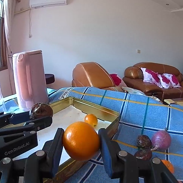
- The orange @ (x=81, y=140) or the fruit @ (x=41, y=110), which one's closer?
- The orange.
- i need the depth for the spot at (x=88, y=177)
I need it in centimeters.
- 16 centimeters.
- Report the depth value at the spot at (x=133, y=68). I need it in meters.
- 2.46 meters.
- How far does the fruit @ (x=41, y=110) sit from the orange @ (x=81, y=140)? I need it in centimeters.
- 12 centimeters.
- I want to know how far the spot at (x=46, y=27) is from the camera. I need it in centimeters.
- 205 centimeters.
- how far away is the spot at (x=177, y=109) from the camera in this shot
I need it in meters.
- 0.29 meters.
